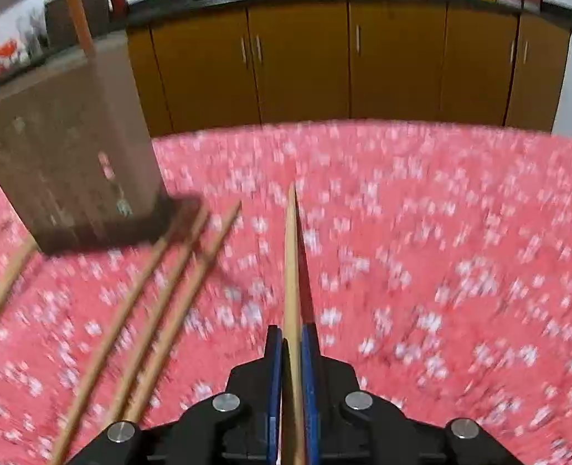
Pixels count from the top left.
Less than 45 cm from the camera: is that where the utensil holder located at [71, 156] is?
Answer: yep
the camera and point [140, 363] more than 30 cm apart?
Answer: nope
How far back from the lens is point [173, 225]?
Answer: approximately 24.9 cm
Which sits closer to the camera, point [448, 156] or point [471, 371], in this frame?
Answer: point [471, 371]
Compute the depth of point [99, 210] in camera coordinates.
Answer: approximately 22.2 cm
